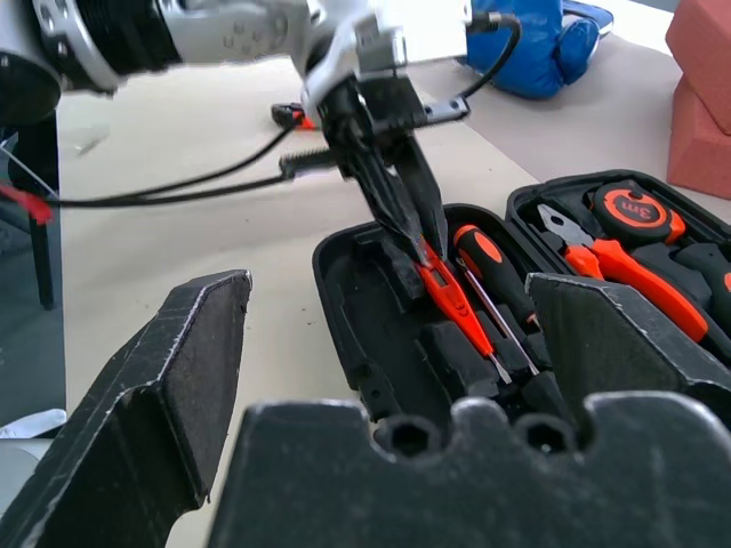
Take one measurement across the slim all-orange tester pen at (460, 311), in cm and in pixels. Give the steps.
Actual span ≈ 8.3 cm
Opposite edges: (426, 263), (510, 381)
Apparent span = sqrt((510 - 426)^2 + (381 - 263)^2) = 145 px
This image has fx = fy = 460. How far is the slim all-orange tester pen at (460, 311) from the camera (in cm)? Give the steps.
Distance from the camera = focal length * actual span / apparent span = 460 * 8.3 / 145 = 26.3 cm
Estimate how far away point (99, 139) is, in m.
0.43
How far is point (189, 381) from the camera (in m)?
0.07
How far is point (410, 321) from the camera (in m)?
0.28
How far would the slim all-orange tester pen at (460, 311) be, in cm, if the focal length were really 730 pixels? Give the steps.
Distance from the camera = focal length * actual span / apparent span = 730 * 8.3 / 145 = 41.8 cm
